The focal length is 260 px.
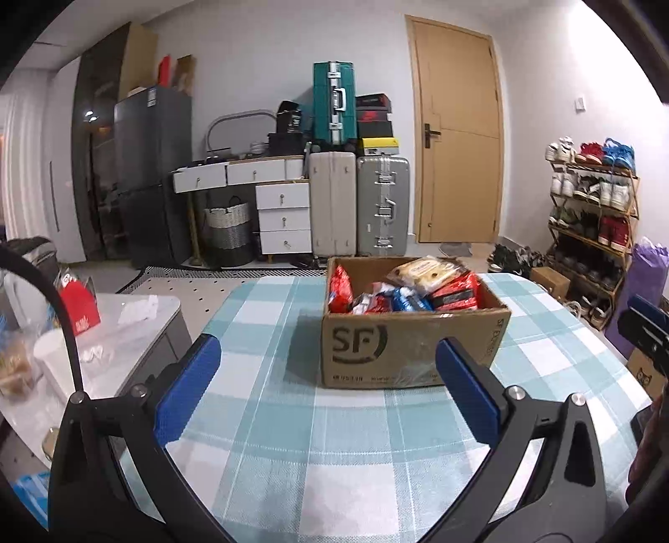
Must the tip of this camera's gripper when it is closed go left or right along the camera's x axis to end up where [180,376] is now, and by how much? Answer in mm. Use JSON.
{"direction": "left", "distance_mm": 49}

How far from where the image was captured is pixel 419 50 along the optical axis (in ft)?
5.362

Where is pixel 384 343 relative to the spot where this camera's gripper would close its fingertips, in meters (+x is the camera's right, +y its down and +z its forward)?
(0.057, 0.047, 0.114)

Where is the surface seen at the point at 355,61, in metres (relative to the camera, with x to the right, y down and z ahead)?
(0.240, -1.734, 1.713)

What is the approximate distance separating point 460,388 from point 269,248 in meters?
1.851

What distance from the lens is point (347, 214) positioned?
172.5 cm

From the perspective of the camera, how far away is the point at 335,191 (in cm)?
166.7

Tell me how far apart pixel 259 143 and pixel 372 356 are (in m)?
1.993

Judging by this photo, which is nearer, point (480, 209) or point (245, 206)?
point (245, 206)

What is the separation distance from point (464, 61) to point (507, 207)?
5.100 feet

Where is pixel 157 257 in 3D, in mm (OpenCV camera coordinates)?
(-1459, -41, 1869)

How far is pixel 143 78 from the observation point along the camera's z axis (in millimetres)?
1458

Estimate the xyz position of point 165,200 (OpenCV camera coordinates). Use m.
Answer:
(-1.273, -0.491, 1.696)

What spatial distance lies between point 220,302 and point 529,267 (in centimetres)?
205.0

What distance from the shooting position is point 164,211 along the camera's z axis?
1.712m

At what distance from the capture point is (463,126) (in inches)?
74.60

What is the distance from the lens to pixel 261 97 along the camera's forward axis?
184.7 cm

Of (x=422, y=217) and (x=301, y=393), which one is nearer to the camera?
(x=301, y=393)

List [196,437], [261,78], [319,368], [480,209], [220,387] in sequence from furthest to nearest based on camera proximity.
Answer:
[480,209], [261,78], [319,368], [220,387], [196,437]

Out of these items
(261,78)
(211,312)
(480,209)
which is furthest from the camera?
(480,209)

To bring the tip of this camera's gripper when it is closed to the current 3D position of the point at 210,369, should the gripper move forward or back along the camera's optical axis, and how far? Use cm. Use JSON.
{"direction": "back", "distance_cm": 3.9}

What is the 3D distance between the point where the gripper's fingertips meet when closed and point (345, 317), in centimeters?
11.0

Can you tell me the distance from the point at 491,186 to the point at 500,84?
113.1 cm

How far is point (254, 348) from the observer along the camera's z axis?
0.348 m

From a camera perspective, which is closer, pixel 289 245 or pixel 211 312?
pixel 211 312

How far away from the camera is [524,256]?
5.062 ft

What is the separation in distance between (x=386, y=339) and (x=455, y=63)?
2675mm
